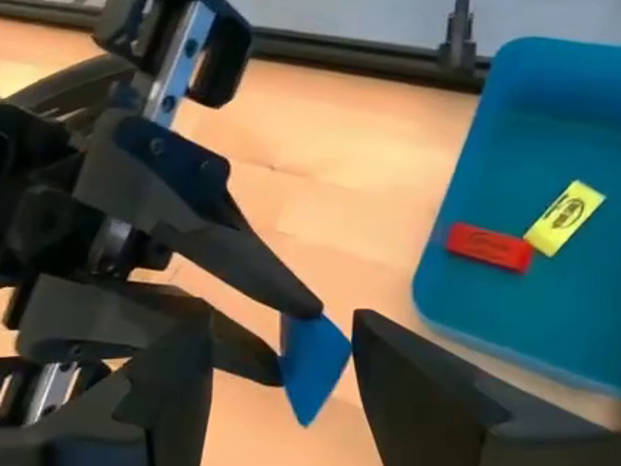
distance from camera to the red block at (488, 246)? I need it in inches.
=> 11.9 inches
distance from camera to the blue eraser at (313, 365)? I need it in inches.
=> 4.5 inches
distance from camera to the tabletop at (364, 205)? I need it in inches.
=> 13.5 inches
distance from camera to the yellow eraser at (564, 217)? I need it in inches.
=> 11.6 inches
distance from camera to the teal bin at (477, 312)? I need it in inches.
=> 11.7 inches
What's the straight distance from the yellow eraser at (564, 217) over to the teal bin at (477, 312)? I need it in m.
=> 0.082 metres
